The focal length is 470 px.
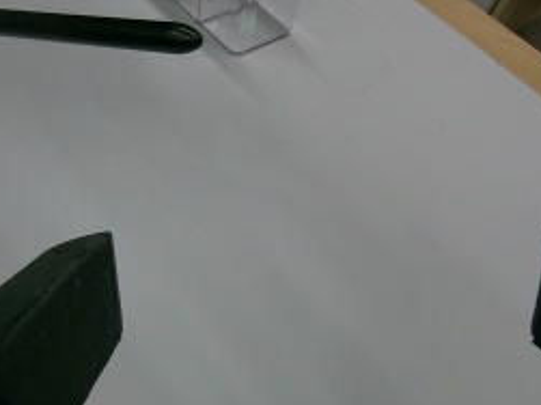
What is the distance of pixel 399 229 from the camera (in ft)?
0.91

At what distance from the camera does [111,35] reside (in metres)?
0.12

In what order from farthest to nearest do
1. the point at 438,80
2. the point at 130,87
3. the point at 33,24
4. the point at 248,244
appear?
1. the point at 438,80
2. the point at 130,87
3. the point at 248,244
4. the point at 33,24

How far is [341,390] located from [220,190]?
0.13 metres

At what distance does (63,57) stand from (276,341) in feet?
0.75

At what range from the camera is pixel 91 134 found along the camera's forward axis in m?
0.28

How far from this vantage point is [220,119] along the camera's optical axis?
11.91 inches

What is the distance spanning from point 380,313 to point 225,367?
0.282 feet

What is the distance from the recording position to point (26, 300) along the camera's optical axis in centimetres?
6.7

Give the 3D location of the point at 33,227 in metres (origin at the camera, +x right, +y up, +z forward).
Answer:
(-0.120, -0.013, 0.238)

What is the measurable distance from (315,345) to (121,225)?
4.65 inches

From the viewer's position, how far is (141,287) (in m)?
0.23

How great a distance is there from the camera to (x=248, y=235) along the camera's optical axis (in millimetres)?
257

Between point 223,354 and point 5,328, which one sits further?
point 223,354

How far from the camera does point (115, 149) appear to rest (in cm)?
27.5

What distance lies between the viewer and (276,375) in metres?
0.22

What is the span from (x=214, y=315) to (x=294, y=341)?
0.04 meters

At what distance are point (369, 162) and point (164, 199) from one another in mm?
132

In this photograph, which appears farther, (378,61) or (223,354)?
(378,61)

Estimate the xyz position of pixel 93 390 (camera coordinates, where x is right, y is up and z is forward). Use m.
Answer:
(-0.076, -0.081, 0.199)

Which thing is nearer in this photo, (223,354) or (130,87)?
(223,354)

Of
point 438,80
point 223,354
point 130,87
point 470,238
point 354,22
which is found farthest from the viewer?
point 354,22

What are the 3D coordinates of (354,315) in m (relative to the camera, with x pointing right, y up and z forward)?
(0.044, -0.059, 0.240)
